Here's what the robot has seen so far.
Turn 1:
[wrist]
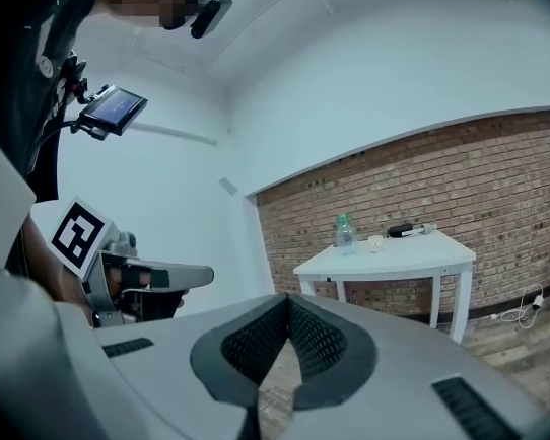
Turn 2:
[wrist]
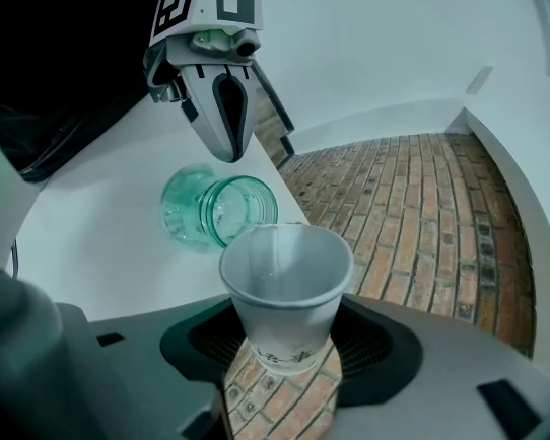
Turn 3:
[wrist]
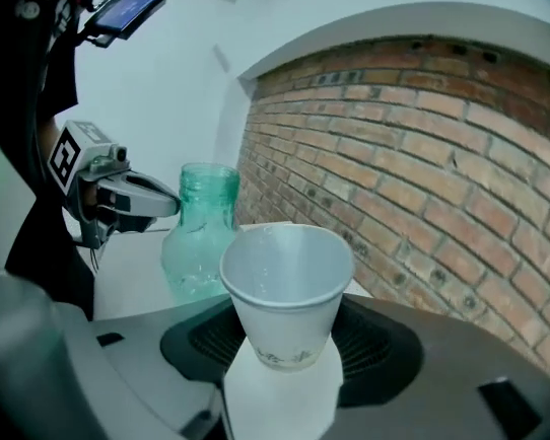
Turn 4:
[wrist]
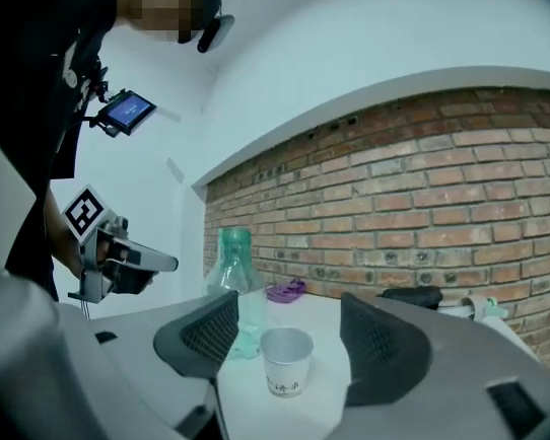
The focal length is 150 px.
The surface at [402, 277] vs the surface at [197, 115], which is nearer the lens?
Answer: The surface at [402, 277].
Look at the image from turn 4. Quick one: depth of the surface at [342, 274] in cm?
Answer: Approx. 47.5 centimeters.
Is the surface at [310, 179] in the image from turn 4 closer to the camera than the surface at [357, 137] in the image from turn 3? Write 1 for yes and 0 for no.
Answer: 0
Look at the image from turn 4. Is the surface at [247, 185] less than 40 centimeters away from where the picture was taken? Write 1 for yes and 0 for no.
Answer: 0
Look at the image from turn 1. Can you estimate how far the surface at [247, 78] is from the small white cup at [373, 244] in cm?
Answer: Approx. 237.4 centimeters.
